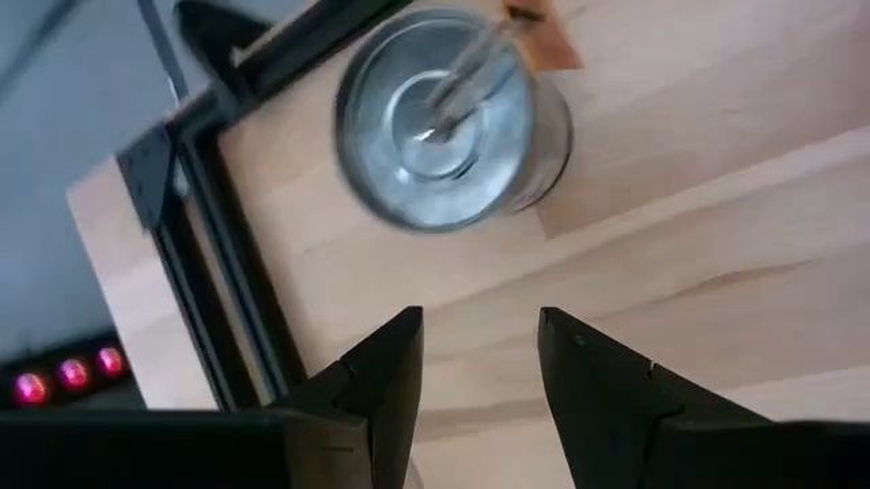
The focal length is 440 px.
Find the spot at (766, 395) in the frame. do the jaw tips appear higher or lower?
higher

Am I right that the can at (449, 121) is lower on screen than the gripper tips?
no

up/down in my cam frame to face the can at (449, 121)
up

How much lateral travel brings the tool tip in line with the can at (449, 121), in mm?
left by 7

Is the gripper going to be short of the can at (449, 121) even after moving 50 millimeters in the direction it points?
yes

